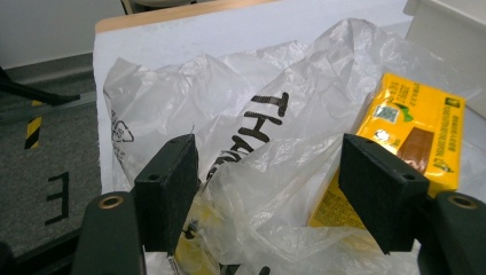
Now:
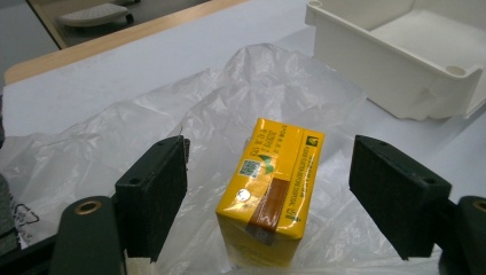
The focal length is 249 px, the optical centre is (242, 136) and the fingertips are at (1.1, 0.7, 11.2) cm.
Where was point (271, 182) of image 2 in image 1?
[412, 130]
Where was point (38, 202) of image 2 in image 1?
[135, 123]
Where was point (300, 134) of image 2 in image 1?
[437, 94]
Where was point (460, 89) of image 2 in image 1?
out of view
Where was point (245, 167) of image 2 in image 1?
[380, 112]
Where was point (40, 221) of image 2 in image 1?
[134, 142]
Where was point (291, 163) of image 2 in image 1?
[433, 117]
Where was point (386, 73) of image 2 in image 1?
out of view
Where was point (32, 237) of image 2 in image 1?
[124, 156]
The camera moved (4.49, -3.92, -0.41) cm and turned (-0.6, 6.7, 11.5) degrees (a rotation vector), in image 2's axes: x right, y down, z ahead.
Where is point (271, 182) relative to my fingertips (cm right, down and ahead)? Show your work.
In image 1: (412, 130)
Lens distortion: small
Without the rotation = (412, 130) rotated by (0.6, -6.7, -11.5) degrees = (368, 99)
Disparity in x = 368 − 271 = 97 px
Pixels from centre = 368 − 242 = 126 px
Depth = (focal length × move right − pixels from centre × move ahead) ÷ disparity = (249 × 4.49 − 126 × (-0.41)) ÷ 97 = (1118.01 − (-51.66)) ÷ 97 = 1169.67 ÷ 97 = 12.1 cm
Right of the camera = (x − centre x) × depth ÷ focal length = (271 − 242) × 12.1 ÷ 249 = 1.4 cm
Down from the camera = (y − centre y) × depth ÷ focal length = (182 − 136) × 12.1 ÷ 249 = 2.2 cm
From the fingertips = (right, down, depth) − fingertips = (1.4, 2.2, 12.1) − (1.1, 0.7, 11.2) = (0.3, 1.5, 0.9) cm
Between the fingers? maybe
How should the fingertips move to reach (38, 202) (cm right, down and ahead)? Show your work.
In image 1: (135, 123)
Lens distortion: small
Without the rotation = (135, 123) rotated by (0.6, -6.7, -11.5) degrees = (98, 145)
Disparity in x = 98 − 38 = 60 px
Pixels from centre = 98 − 242 = -144 px
Depth = (focal length × move right − pixels from centre × move ahead) ÷ disparity = (249 × 4.49 − (-144) × (-0.41)) ÷ 60 = (1118.01 − 59.04) ÷ 60 = 1058.97 ÷ 60 = 17.6 cm
Right of the camera ≈ -14.6 cm
Down from the camera ≈ 4.7 cm
From the fingertips = (right, down, depth) − fingertips = (-14.6, 4.7, 17.6) − (1.1, 0.7, 11.2) = (-15.7, 4.0, 6.4) cm
Between the fingers? no
